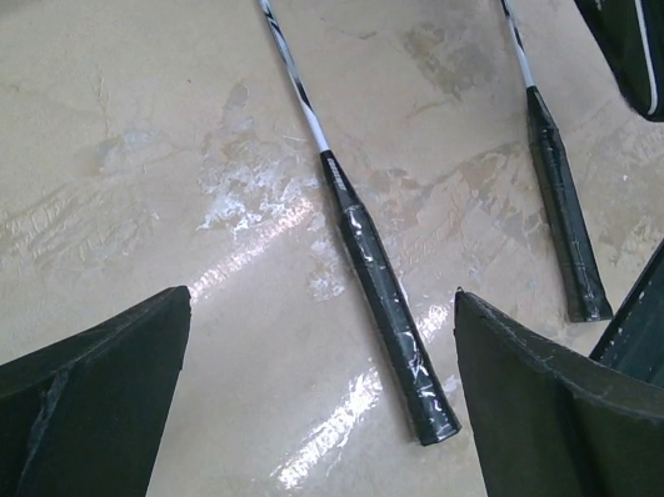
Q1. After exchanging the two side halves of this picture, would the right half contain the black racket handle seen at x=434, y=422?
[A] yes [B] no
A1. B

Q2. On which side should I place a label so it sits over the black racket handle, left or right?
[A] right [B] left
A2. A

